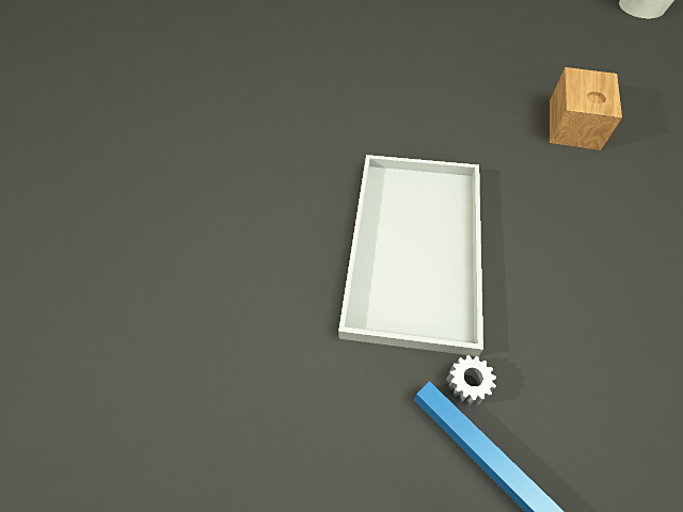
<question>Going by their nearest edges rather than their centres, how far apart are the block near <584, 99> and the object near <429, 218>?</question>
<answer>8.8 centimetres</answer>
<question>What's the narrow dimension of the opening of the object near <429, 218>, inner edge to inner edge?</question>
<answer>9.5 centimetres</answer>
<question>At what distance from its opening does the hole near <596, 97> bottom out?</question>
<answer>0.4 centimetres</answer>
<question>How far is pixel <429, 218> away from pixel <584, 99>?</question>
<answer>18.2 centimetres</answer>
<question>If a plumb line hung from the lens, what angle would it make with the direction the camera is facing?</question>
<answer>32 degrees</answer>
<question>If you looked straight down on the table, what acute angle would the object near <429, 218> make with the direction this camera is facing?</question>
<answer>10 degrees</answer>
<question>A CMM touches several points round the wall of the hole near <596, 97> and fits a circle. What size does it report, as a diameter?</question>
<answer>1.7 centimetres</answer>
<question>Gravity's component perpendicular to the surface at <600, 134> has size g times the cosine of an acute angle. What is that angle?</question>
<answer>90 degrees</answer>
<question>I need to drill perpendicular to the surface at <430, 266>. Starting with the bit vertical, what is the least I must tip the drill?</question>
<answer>0 degrees</answer>
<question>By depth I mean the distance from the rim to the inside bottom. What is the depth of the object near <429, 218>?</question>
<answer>1.1 centimetres</answer>
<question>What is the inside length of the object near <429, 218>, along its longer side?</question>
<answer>16.7 centimetres</answer>
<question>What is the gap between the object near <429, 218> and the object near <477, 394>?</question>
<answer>0.6 centimetres</answer>
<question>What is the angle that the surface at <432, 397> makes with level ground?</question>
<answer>0 degrees</answer>
